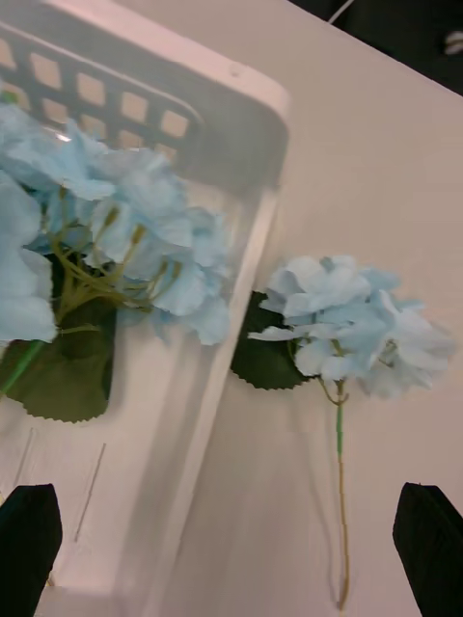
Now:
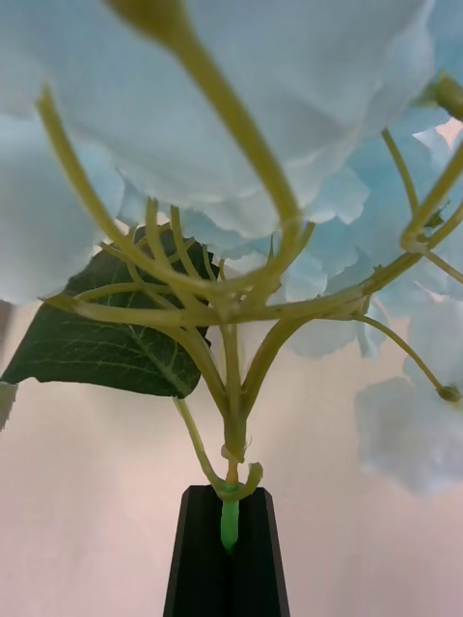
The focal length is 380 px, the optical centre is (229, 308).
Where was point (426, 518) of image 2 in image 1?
[440, 444]
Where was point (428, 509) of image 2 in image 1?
[441, 439]
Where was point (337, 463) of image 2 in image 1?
[400, 417]
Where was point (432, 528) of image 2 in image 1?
[442, 449]
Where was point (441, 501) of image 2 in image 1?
[446, 435]
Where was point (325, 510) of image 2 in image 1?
[395, 443]
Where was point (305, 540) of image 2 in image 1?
[385, 460]
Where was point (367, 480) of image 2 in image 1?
[414, 426]
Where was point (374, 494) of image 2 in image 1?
[417, 433]
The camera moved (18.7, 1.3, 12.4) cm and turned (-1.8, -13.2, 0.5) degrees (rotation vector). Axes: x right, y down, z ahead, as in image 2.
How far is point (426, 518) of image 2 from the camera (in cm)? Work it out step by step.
Same point in image 1: (440, 444)
Lens distortion: small
Corrected for the turn = (440, 444) rotated by (1.8, 13.2, -0.5) degrees = (572, 451)
Shift in x = 572 - 426 = 146 px
Pixels from centre = 572 - 229 = 343 px
Depth = (focal length × move right - pixels from centre × move ahead) / shift = (380 × 18.7 - 343 × 12.4) / 146 = (7106 - 4253.2) / 146 = 2852.8 / 146 = 19.5 cm
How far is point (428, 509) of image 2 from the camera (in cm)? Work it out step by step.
Same point in image 1: (441, 439)
Lens distortion: small
Corrected for the turn = (441, 439) rotated by (1.8, 13.2, -0.5) degrees = (573, 445)
Shift in x = 573 - 428 = 145 px
Pixels from centre = 573 - 229 = 344 px
Depth = (focal length × move right - pixels from centre × move ahead) / shift = (380 × 18.7 - 344 × 12.4) / 145 = (7106 - 4265.6) / 145 = 2840.4 / 145 = 19.6 cm
